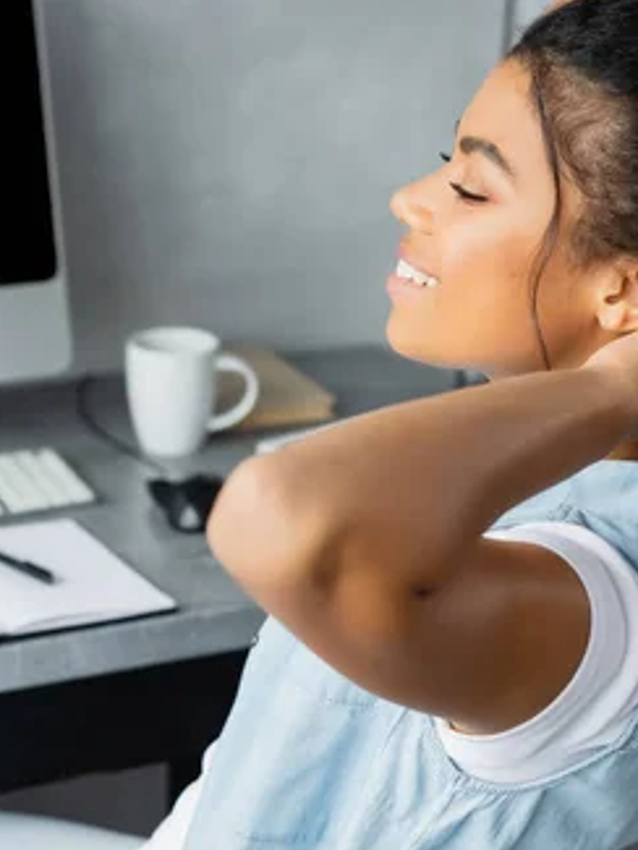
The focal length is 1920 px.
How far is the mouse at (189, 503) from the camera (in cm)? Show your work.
Edges: (146, 485), (222, 485)
Physical size ≈ 6.6 cm
Size in the image = 222 - 146 = 76 px
Depth = focal length * physical size / size in the image = 1920 * 6.6 / 76 = 166.7 cm
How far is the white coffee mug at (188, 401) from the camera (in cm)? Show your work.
Edges: (126, 392), (259, 392)
Physical size ≈ 12.6 cm
Size in the image = 259 - 126 = 133 px
Depth = focal length * physical size / size in the image = 1920 * 12.6 / 133 = 181.9 cm
